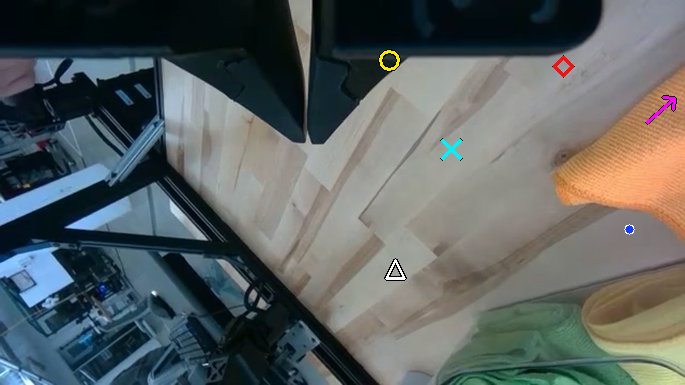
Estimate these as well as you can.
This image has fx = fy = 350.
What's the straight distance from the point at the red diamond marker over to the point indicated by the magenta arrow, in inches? 2.2 in
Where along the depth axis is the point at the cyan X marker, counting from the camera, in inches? 10.9 in
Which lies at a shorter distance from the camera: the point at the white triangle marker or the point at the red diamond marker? the point at the red diamond marker
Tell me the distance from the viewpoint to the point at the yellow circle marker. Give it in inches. 2.4 in
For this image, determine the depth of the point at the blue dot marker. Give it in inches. 8.8 in
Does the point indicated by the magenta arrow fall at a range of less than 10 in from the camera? yep
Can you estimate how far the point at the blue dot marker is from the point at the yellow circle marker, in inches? 9.8 in
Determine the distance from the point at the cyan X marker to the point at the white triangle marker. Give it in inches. 6.9 in
